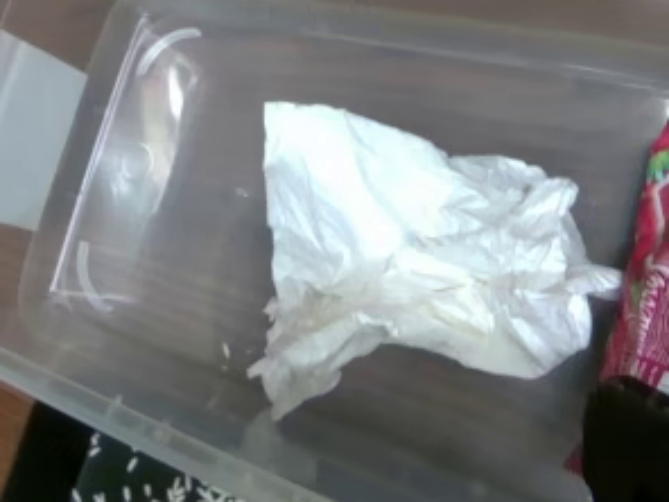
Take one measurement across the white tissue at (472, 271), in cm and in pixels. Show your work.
Actual size ≈ 12.2 cm
Endpoints: (274, 259), (617, 280)
Size in pixels = √((617 − 274)² + (280 − 259)²) = 344 px
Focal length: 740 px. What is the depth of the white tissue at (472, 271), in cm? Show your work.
Depth = focal length × actual size ÷ size in pixels = 740 × 12.2 ÷ 344 = 26.2 cm
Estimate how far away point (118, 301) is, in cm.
35.9
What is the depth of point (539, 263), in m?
0.256
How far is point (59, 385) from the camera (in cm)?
25.6
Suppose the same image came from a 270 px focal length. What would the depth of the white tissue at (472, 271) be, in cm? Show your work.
Depth = focal length × actual size ÷ size in pixels = 270 × 12.2 ÷ 344 = 9.6 cm
